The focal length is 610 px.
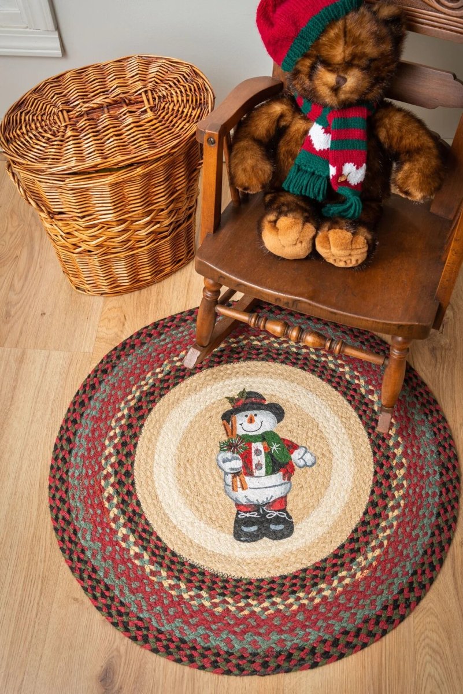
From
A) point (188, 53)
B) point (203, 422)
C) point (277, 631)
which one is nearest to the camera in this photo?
point (277, 631)

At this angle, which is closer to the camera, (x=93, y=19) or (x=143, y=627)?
(x=143, y=627)

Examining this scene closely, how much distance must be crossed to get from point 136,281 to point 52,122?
0.44 meters

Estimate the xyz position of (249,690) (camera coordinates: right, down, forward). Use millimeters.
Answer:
(33, 633, 1123)

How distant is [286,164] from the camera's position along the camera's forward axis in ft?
4.16

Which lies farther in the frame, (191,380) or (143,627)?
(191,380)

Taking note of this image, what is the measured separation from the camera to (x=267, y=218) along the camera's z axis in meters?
1.20

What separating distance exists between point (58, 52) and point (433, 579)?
1.67 m

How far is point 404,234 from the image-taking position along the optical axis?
48.8 inches

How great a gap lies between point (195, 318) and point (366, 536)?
693 millimetres

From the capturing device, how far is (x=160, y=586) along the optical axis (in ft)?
4.02

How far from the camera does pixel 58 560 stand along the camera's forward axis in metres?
1.26

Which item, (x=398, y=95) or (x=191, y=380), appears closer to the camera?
(x=398, y=95)

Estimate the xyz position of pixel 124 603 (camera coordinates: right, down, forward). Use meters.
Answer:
(-0.21, 0.51, 1.21)

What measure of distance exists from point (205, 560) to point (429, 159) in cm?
91

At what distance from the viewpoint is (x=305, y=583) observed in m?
1.22

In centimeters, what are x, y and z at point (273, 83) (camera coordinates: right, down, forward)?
(8, -53, 123)

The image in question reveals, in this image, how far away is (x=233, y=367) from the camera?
1516 millimetres

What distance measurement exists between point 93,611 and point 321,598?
1.48 feet

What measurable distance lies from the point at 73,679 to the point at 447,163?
4.02ft

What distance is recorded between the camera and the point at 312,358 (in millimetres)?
1529

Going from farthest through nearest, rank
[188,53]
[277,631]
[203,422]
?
[188,53], [203,422], [277,631]

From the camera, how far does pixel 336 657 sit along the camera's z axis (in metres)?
1.15
